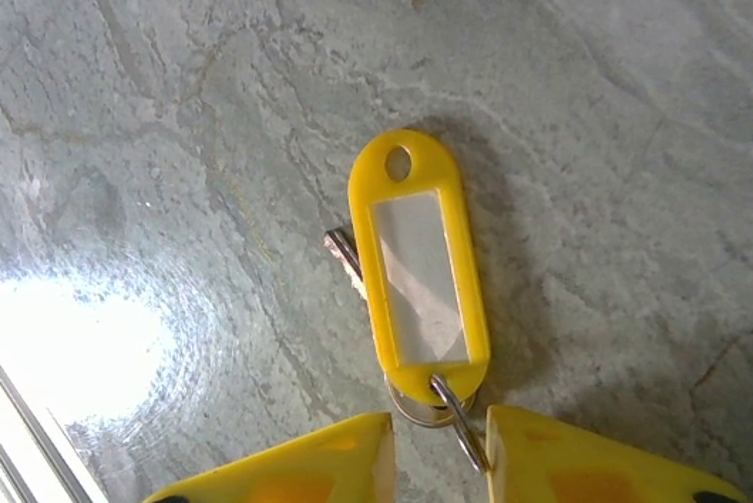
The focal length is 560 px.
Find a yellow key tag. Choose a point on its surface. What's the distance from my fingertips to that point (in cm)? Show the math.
Where the fingertips would meet: pixel (440, 436), depth: about 9.3 cm
Yellow key tag: pixel (409, 214), depth: about 9.8 cm
Ahead = object depth - fingertip depth = 9.8 - 9.3 = 0.5 cm
Right of the fingertips: about -0.6 cm
Down from the fingertips: about -3.7 cm
Distance = sqrt(ahead^2 + right^2 + down^2) = sqrt(0.5^2 + (-0.6)^2 + (-3.7)^2) = 3.8 cm
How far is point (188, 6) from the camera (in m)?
0.121
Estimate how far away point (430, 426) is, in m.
0.101
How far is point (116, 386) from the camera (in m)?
0.155
